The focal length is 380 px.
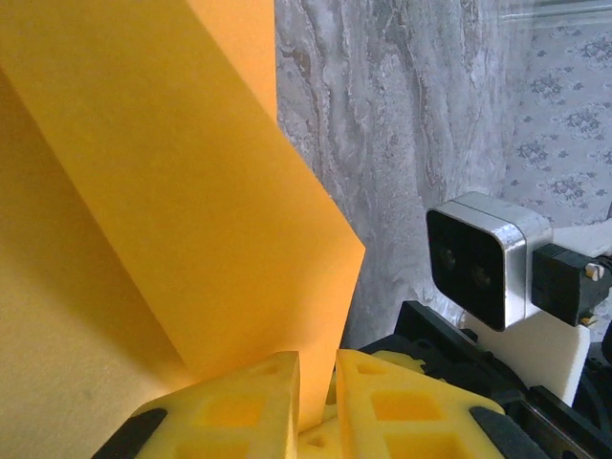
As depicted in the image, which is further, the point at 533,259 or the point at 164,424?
the point at 533,259

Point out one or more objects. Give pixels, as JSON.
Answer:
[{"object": "folded sheet", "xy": [191, 191]}]

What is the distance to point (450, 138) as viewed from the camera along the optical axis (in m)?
0.28

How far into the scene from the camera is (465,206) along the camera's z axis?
0.15 metres

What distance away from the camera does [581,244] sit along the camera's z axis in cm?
12.4

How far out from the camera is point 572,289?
0.12 m

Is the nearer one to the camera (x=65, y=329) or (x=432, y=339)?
(x=65, y=329)

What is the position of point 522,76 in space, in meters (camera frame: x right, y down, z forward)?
(0.326, -0.237, 0.572)

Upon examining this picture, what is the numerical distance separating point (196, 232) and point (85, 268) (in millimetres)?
22

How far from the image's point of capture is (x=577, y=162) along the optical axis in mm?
616

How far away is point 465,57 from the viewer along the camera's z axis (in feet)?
0.89

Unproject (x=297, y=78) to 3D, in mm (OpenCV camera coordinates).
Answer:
(-4, -46, 113)

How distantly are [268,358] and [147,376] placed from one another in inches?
1.15

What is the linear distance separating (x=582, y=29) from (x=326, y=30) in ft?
2.34

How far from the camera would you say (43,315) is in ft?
0.21

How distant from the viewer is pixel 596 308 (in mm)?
124

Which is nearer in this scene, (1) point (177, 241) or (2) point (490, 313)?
(1) point (177, 241)

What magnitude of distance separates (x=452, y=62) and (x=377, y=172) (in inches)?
4.92
